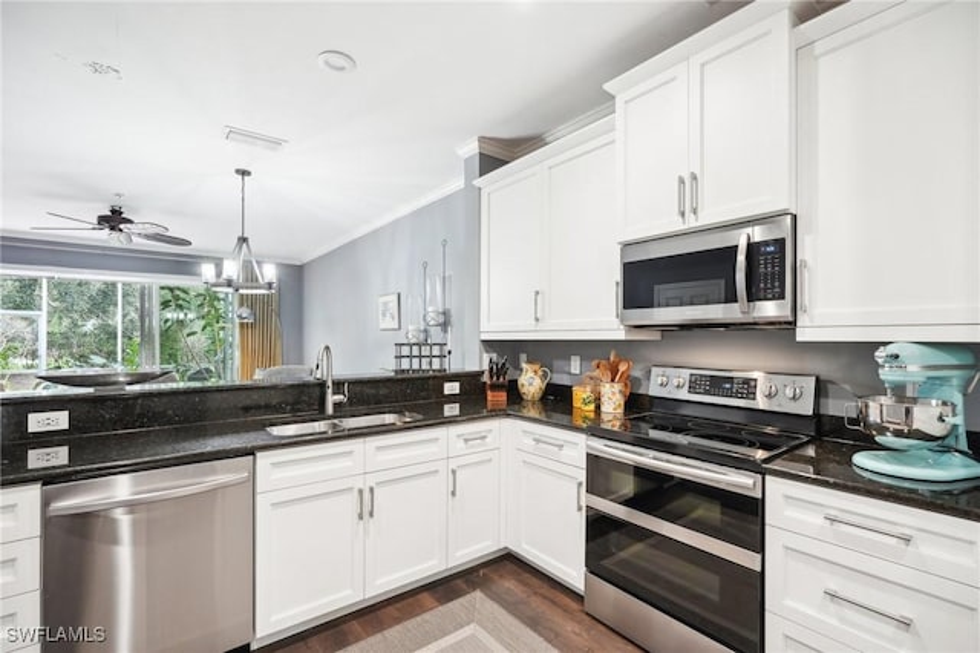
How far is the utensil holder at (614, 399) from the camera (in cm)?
235.5
